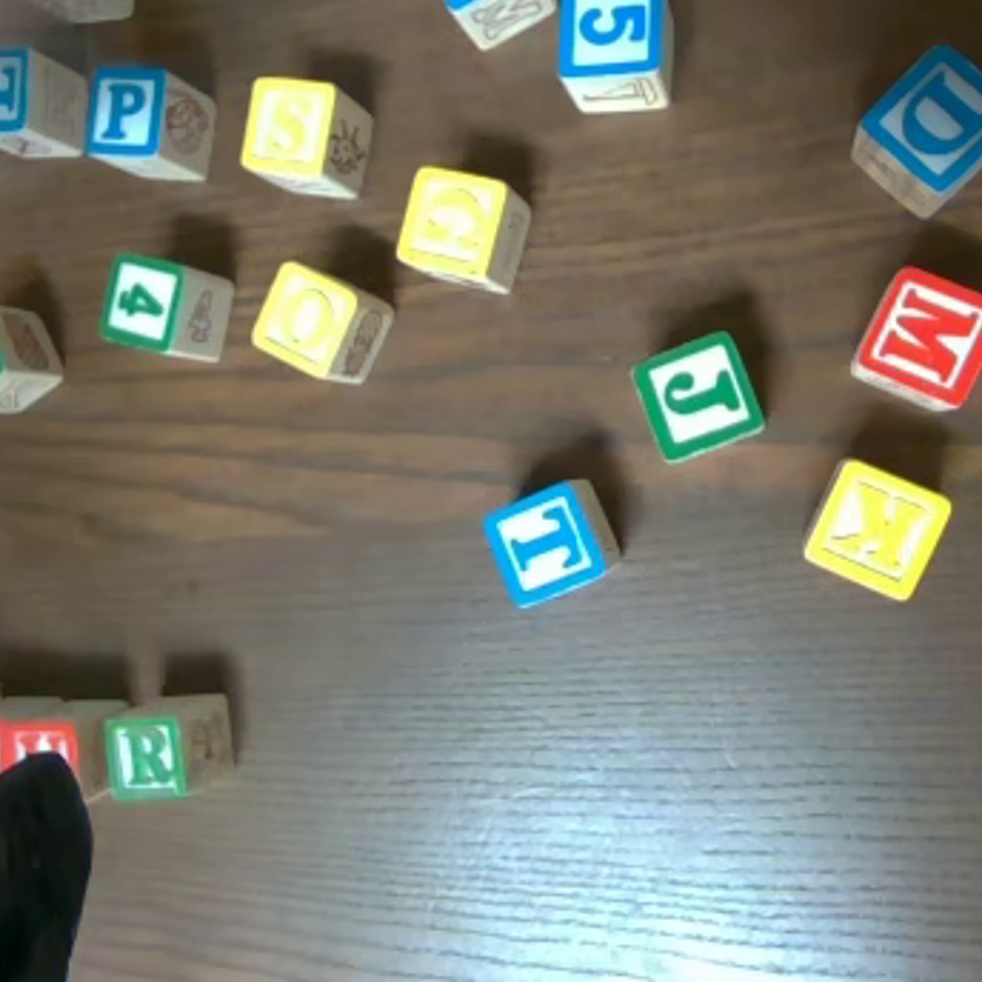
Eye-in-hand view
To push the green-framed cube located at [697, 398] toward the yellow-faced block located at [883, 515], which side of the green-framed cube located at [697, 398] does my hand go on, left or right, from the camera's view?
left
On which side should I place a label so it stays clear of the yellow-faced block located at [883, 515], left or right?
left
